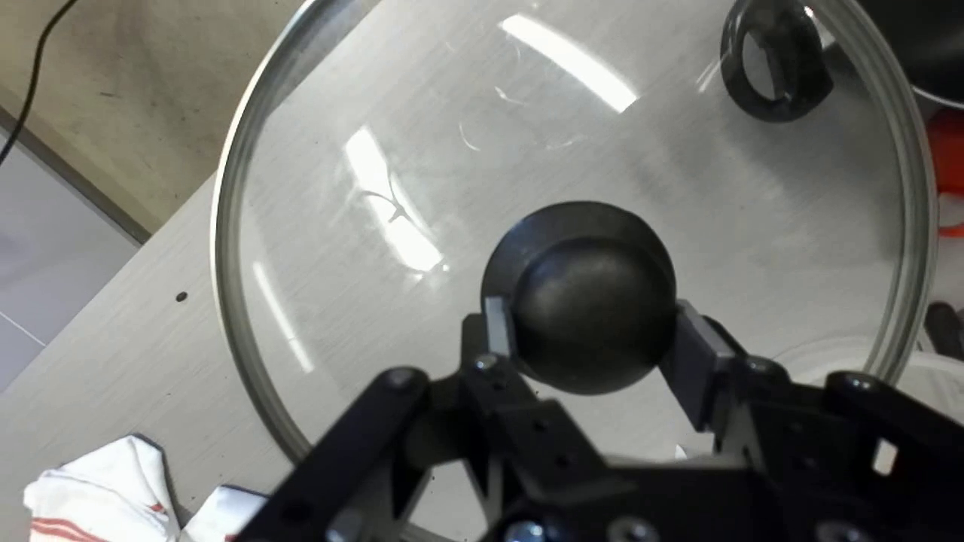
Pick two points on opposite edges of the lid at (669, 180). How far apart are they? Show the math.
True size ≈ 25.1 cm
Edges: (213, 242), (926, 146)
Apparent size = √((926 - 213)² + (242 - 146)²) = 719 px
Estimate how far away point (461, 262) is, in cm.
48.6
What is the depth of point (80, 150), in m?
1.411
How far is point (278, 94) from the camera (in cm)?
19.3
